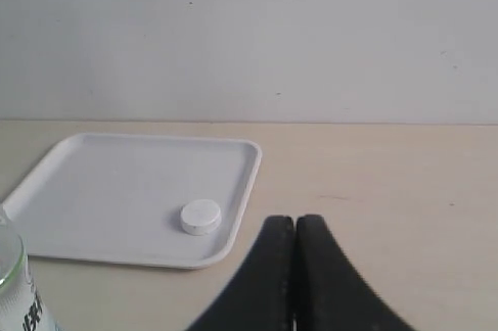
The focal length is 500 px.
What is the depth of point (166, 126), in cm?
67.3
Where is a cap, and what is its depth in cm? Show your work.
Position in the image: (201, 217)
Opposite edges: (179, 217), (222, 217)
Apparent size = 222 - 179 = 43 px
Physical size: about 4.2 cm
Distance from the camera = focal length * physical size / apparent size = 500 * 4.2 / 43 = 48.8 cm
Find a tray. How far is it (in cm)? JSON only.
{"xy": [97, 185], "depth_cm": 57.3}
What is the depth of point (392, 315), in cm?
7.7
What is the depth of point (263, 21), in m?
0.588
